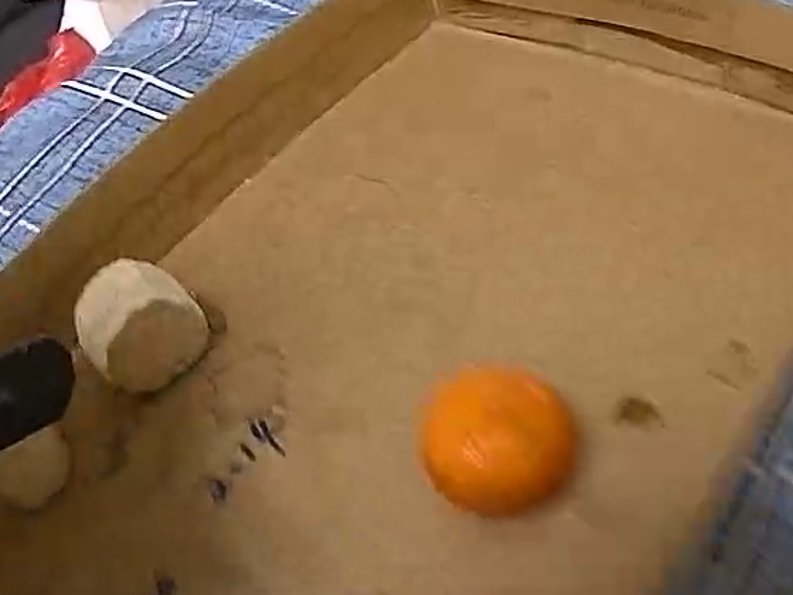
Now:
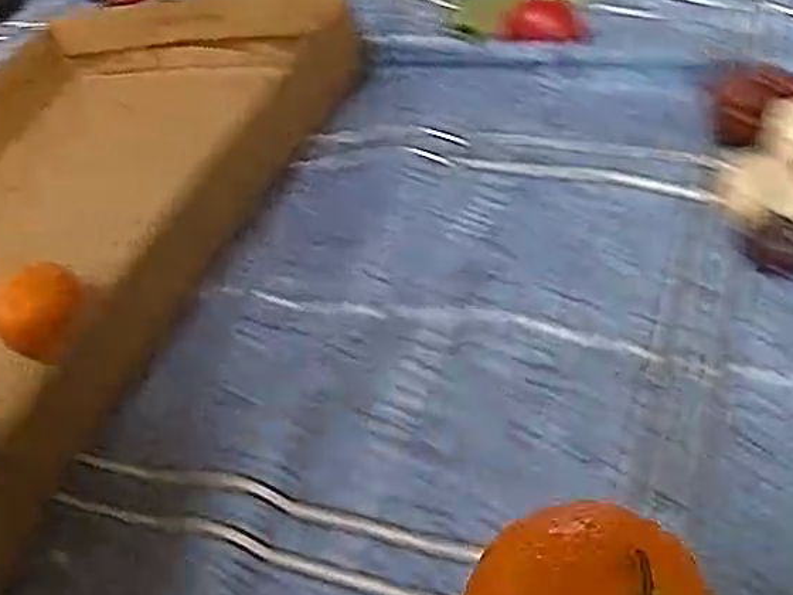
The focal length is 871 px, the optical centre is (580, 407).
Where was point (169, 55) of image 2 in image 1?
[597, 38]
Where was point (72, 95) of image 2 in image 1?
[436, 52]
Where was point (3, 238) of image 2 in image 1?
[366, 259]
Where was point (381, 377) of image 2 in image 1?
out of view
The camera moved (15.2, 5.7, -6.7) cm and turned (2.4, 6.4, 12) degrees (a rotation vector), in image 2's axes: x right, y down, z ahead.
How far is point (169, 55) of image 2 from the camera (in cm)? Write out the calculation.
Match in image 1: (597, 38)
Lens distortion: too large to triangulate
Depth by eye ≈ 37.1 cm
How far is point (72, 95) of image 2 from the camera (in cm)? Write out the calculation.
Match in image 1: (436, 52)
Lens distortion: too large to triangulate
Depth by eye ≈ 38.5 cm
